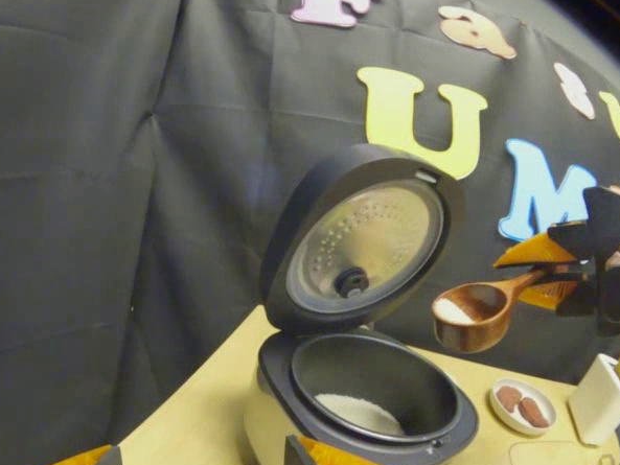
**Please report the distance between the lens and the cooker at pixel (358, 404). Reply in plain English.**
Relative to the camera, the cooker at pixel (358, 404) sits at a depth of 432 millimetres.

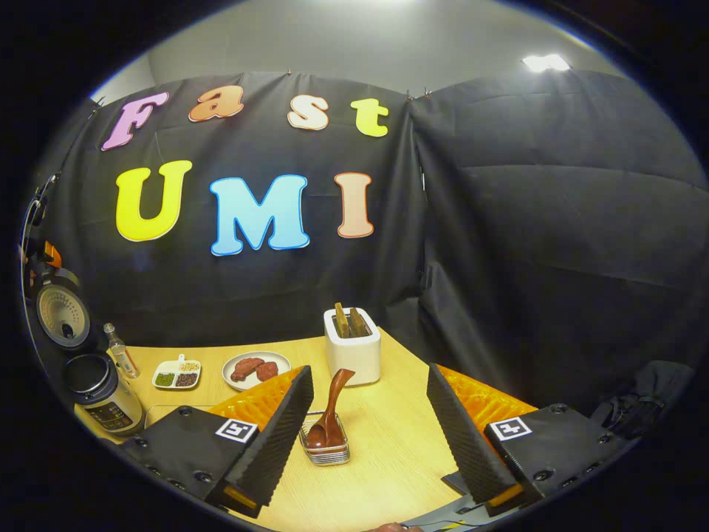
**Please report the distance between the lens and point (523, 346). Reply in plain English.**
Relative to the camera, point (523, 346) sits at a depth of 632 millimetres.

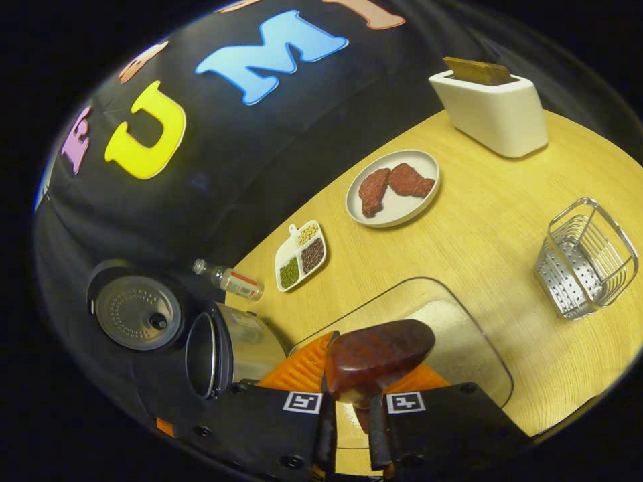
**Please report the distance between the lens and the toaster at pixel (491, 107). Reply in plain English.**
Relative to the camera, the toaster at pixel (491, 107) sits at a depth of 163 millimetres.

